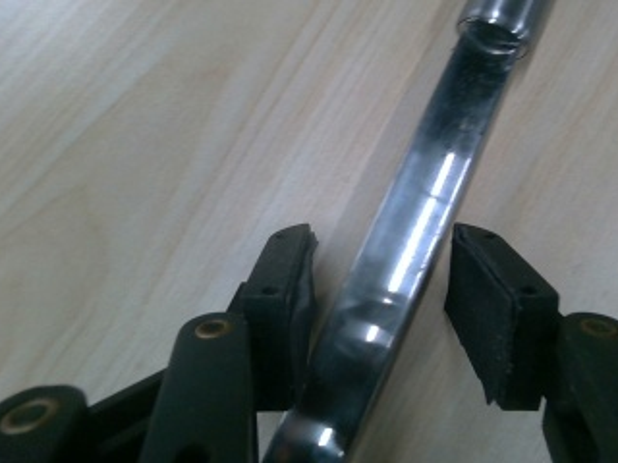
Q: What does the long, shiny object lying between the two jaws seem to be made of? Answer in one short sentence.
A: It seems to be made of polished metal.
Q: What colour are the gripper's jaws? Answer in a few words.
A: Black
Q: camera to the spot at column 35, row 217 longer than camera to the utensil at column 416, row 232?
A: Yes
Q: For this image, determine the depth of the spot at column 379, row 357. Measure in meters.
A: 0.099 meters
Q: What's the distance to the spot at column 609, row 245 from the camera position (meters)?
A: 0.117 meters
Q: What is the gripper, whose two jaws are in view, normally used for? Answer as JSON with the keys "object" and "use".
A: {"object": "gripper", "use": "grasping and holding objects"}
